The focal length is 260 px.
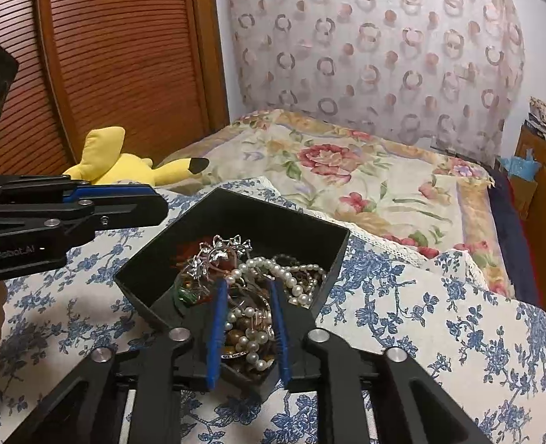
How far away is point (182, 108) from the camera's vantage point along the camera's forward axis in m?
1.06

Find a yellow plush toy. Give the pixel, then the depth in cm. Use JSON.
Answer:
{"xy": [125, 162], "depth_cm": 58.5}

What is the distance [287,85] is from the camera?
6.083ft

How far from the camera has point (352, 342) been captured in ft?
0.56

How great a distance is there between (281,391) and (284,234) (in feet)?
0.41

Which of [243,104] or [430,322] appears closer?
[430,322]

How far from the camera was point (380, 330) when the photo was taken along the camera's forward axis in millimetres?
178

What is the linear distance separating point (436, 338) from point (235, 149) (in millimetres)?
971

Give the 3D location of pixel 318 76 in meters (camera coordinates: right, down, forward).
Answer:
(0.367, -1.095, 1.710)

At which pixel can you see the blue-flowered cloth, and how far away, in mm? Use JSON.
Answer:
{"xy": [437, 337], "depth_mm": 165}

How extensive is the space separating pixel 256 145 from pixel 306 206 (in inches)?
17.92

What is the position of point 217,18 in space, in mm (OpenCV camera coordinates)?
(-408, -1667, 1576)

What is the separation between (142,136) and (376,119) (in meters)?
1.61

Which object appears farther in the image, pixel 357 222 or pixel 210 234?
pixel 357 222

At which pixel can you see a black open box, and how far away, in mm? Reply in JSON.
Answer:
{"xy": [250, 212], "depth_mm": 225}

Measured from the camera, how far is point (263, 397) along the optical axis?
129mm

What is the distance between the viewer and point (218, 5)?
4.990ft

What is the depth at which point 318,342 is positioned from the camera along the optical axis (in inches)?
2.92

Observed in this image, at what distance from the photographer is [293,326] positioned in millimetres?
86

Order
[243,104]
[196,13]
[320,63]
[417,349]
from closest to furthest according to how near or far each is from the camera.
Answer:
1. [417,349]
2. [196,13]
3. [320,63]
4. [243,104]
